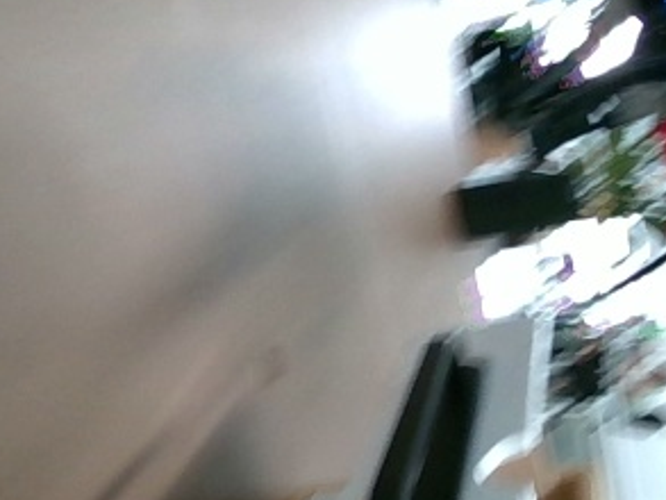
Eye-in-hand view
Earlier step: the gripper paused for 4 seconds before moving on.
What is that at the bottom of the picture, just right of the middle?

a long, dark, blurry bar

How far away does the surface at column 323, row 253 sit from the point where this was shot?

72.7 centimetres from the camera.

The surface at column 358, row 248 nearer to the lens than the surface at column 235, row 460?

No.

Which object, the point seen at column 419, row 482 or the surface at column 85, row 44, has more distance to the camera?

The surface at column 85, row 44.

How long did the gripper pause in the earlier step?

4 seconds

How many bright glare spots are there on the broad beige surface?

one

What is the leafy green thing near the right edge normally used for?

It looks like a plant, which is normally used for decoration.

